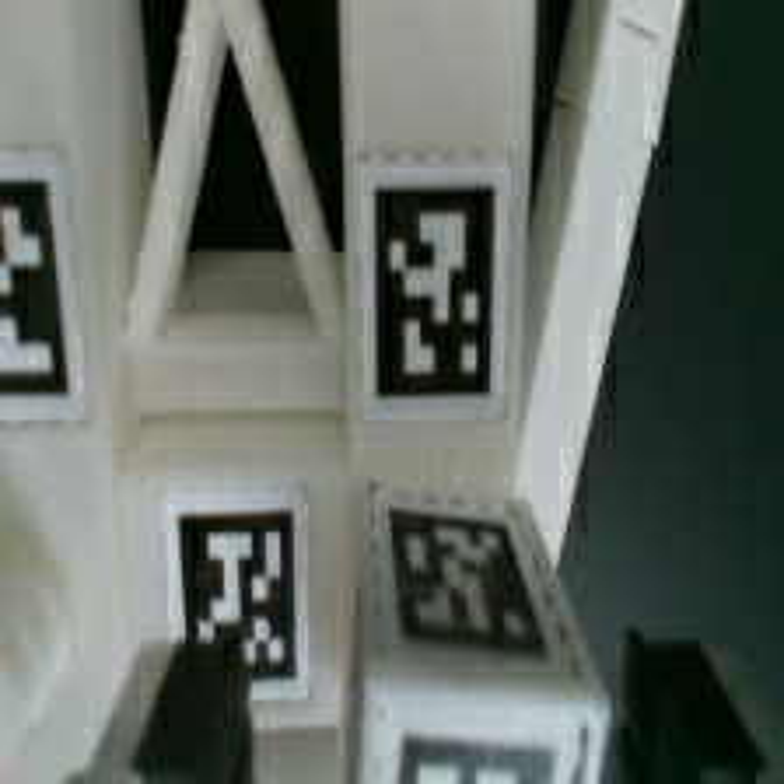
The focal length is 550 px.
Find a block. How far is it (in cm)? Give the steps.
Location: (474, 666)
Edge pixels: (357, 634), (584, 652)
Size in pixels = sqrt((584 - 357)**2 + (652 - 634)**2) = 228 px
Real size ~ 3.1 cm
Depth = focal length * real size / size in pixels = 550 * 3.1 / 228 = 7.5 cm
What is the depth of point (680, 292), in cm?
18.6
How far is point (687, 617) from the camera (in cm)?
20.9
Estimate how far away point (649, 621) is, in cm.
20.9
